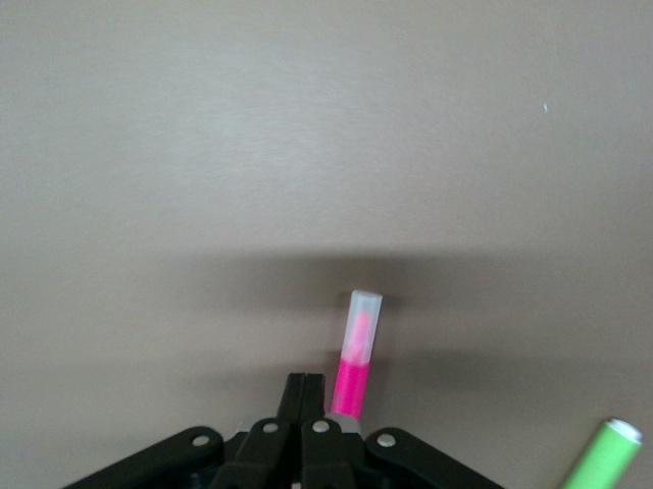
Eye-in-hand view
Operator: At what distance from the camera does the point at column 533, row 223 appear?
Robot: around 20.7 centimetres
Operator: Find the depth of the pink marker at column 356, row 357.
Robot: around 20.1 centimetres
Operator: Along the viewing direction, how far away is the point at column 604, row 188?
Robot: around 20.5 centimetres
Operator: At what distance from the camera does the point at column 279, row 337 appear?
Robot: around 21.1 centimetres
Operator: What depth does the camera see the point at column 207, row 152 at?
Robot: around 19.7 centimetres
